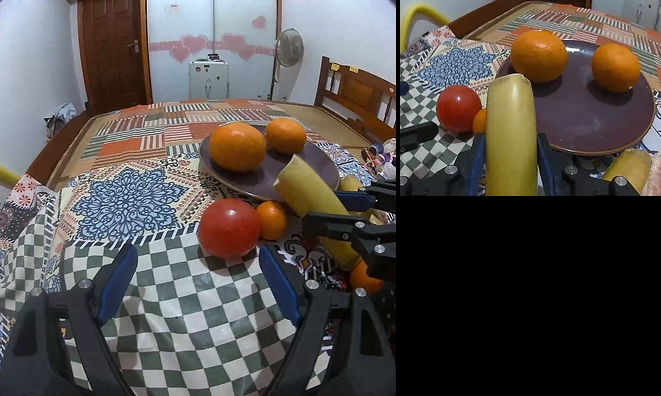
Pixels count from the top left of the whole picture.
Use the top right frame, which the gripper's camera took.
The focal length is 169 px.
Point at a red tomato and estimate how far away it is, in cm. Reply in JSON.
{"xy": [458, 107], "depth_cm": 14.9}
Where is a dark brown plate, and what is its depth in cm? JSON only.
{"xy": [595, 123], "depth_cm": 15.1}
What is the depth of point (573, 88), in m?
0.19
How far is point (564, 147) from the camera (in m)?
0.12
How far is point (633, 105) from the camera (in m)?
0.15
